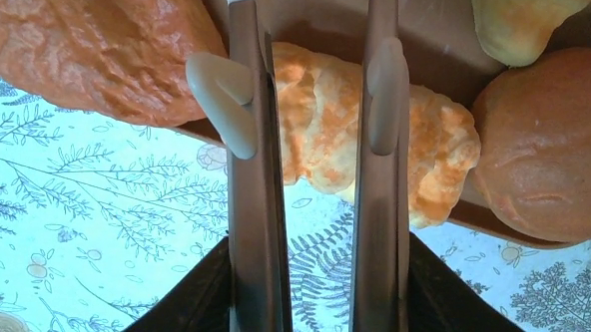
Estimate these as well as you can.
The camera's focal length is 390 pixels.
Which side of the frame, left or right, holds the round bun? right
To find the round bun in a copy of this photo rotated 180 degrees, should you look on the right or left? left
